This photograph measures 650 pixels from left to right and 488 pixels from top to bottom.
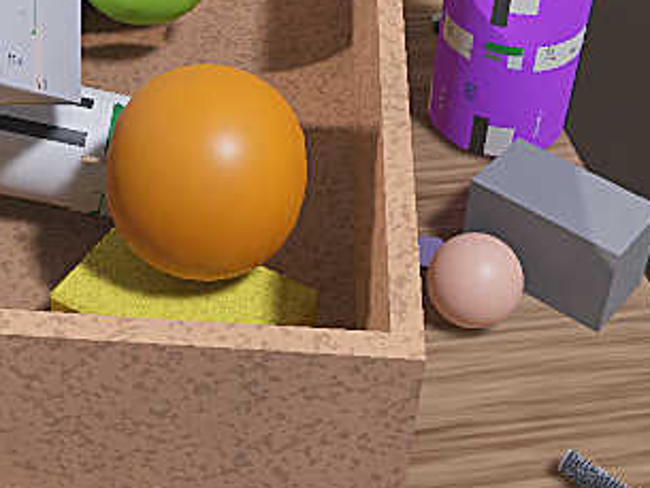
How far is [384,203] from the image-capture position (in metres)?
0.423

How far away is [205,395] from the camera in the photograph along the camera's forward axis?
385 mm

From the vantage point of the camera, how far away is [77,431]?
39.7cm

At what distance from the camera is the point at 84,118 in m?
0.535

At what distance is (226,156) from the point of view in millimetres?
454

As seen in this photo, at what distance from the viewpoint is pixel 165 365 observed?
0.376m

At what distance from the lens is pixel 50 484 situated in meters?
0.416

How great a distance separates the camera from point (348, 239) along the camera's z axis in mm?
576

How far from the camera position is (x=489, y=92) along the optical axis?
0.596 meters
